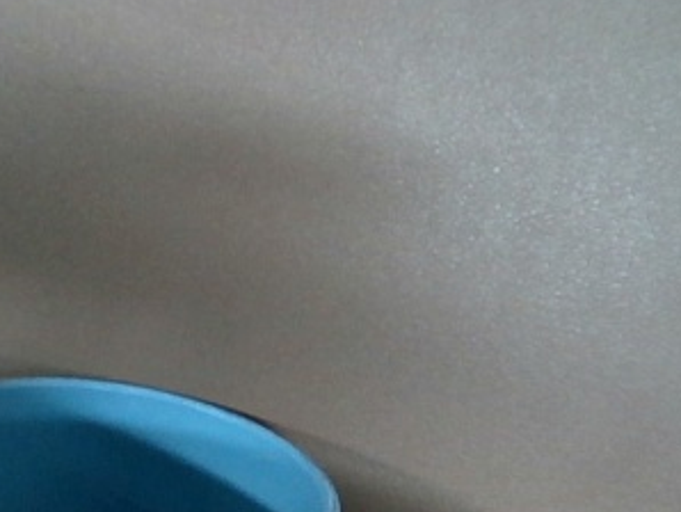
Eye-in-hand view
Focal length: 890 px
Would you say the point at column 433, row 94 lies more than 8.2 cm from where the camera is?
Yes
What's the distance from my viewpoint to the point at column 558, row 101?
17.2 cm
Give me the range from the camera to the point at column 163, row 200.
17.1 cm
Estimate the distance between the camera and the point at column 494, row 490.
17.9 cm
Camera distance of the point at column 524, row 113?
17.2 cm
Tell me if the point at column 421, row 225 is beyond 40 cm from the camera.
No
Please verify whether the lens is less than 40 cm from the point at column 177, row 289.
Yes
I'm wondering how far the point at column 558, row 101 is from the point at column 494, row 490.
7.6 cm
